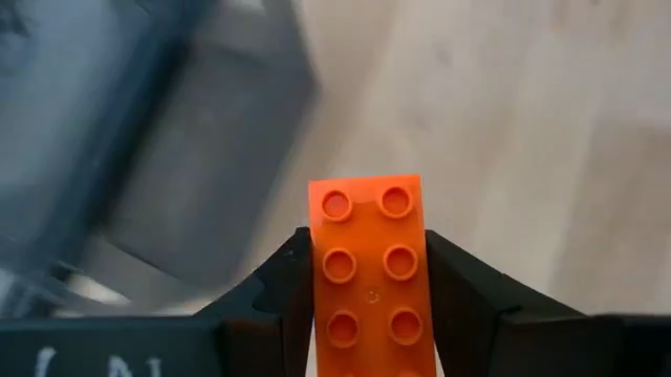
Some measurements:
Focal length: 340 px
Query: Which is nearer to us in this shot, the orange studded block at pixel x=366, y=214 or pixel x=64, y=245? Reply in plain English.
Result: Should be the orange studded block at pixel x=366, y=214.
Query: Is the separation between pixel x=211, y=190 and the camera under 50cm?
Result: yes
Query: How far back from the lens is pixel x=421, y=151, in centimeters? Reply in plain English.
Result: 21.4cm from the camera.
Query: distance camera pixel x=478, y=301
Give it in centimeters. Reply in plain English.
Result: The depth is 6.6cm.
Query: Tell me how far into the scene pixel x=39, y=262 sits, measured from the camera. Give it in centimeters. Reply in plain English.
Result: About 18.5cm.
